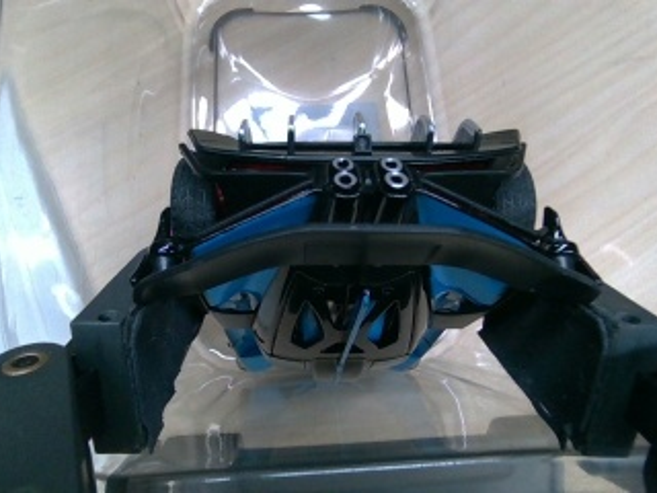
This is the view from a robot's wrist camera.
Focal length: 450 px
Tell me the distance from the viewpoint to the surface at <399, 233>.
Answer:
0.071m
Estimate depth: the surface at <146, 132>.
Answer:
0.219m
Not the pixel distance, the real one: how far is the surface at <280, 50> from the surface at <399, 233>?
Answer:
0.195m
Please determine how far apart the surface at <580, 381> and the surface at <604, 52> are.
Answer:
0.238m
